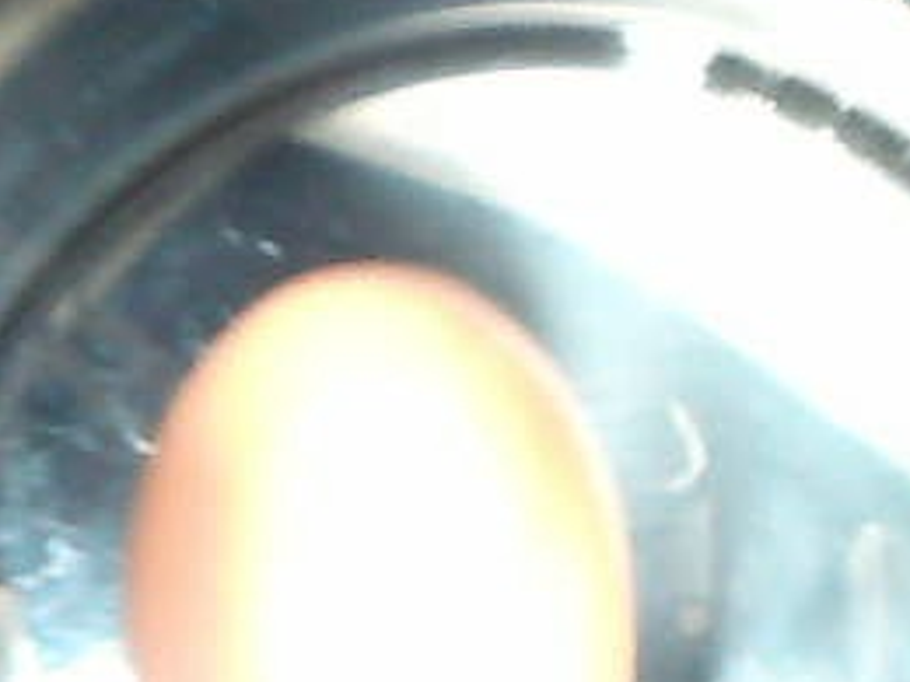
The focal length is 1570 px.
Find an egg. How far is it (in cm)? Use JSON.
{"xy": [376, 557], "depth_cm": 11.2}
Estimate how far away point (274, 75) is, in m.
0.176
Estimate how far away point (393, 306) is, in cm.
12.2
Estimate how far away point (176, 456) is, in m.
0.120
